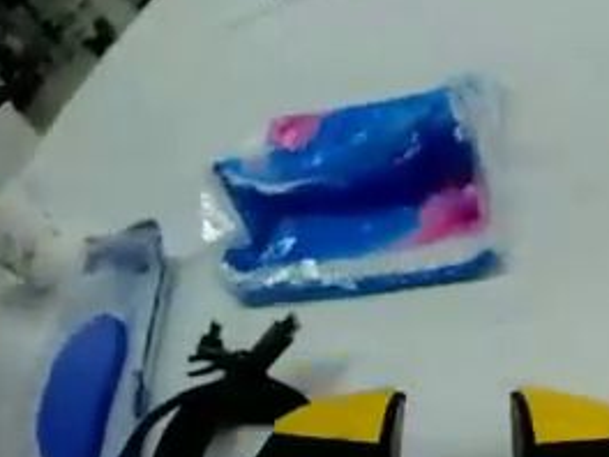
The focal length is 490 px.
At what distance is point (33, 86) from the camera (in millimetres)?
4321

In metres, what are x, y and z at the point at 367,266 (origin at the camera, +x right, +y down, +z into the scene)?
(0.025, 0.015, 0.196)

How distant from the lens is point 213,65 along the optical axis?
448 millimetres

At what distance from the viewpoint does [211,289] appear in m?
0.252

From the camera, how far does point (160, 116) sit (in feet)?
1.468

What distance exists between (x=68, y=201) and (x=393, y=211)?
1.292 feet

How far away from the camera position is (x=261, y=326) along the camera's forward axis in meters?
0.217

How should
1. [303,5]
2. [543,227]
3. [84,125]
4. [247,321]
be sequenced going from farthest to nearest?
[84,125] > [303,5] > [247,321] > [543,227]

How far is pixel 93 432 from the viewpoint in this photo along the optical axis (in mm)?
231

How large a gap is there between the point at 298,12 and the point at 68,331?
32.7 cm

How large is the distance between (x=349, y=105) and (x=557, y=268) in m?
0.165

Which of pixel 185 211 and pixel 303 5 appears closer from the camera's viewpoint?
pixel 185 211

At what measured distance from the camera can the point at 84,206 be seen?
432 millimetres

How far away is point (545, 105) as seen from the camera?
19.2 cm

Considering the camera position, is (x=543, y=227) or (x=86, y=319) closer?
(x=543, y=227)

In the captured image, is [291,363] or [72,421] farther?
[72,421]

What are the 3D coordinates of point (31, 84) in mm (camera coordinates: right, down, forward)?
(-2906, -1283, 4302)

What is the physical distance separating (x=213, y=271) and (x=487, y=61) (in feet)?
0.604

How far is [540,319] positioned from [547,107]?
0.334 ft

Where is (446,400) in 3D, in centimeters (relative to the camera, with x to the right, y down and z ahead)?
(4.3, 5.8, 15.0)

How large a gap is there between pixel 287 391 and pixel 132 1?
405.2 cm

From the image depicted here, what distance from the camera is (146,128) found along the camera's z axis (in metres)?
0.450

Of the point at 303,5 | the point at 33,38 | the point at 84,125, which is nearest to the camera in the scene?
the point at 303,5
